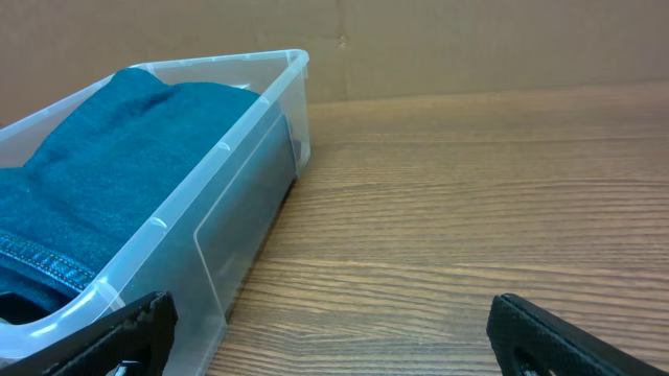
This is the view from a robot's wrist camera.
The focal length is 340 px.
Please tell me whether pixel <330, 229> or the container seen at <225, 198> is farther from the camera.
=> pixel <330, 229>
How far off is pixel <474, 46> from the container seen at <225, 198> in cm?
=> 48.5
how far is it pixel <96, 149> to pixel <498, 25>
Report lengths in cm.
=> 57.2
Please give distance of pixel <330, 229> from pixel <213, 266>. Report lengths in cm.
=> 13.7
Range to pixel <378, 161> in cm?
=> 44.8
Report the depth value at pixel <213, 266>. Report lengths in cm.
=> 25.3
